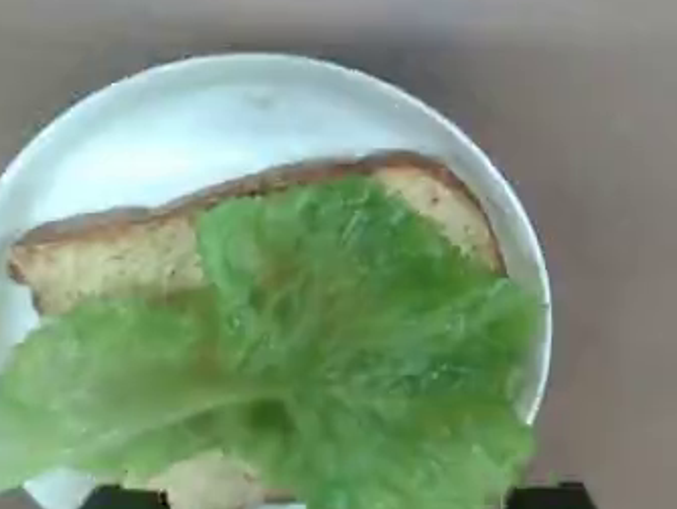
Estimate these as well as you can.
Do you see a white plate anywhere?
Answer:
yes
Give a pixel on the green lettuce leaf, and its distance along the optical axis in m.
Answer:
(327, 347), 0.227 meters
